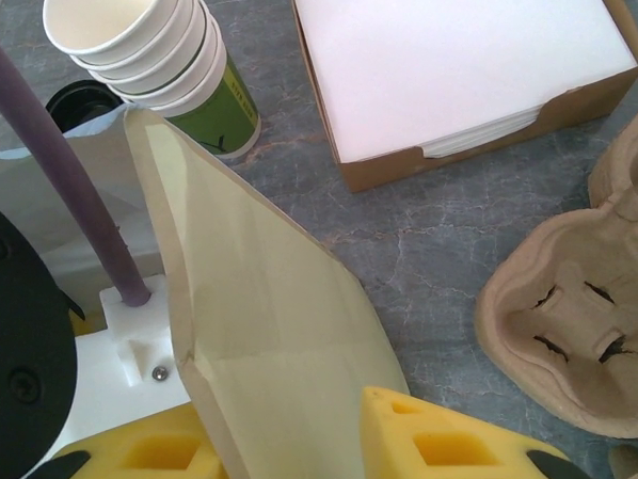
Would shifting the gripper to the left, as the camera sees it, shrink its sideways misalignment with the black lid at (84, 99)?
yes
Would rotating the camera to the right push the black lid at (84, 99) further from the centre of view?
yes
